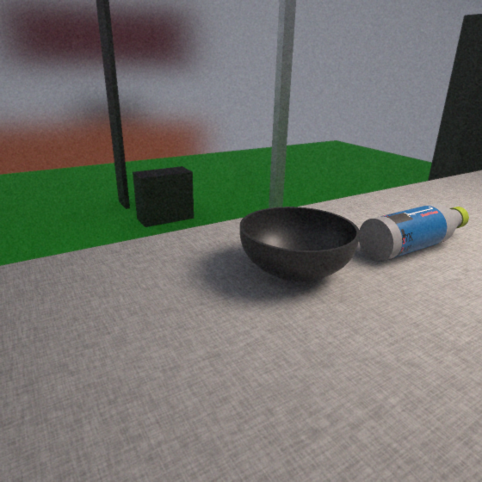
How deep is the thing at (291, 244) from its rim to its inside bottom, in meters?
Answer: 0.054
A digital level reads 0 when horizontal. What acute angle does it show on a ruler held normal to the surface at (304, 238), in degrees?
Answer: 44
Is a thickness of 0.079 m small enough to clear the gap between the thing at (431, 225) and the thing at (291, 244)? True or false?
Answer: False
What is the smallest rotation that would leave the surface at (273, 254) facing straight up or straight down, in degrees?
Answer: 86
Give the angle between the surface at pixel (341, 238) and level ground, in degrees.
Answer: 67
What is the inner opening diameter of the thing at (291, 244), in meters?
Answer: 0.125
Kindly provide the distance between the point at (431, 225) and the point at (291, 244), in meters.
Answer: 0.176
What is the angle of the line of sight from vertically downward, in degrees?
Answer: 66
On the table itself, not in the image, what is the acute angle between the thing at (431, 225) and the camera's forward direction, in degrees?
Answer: 59
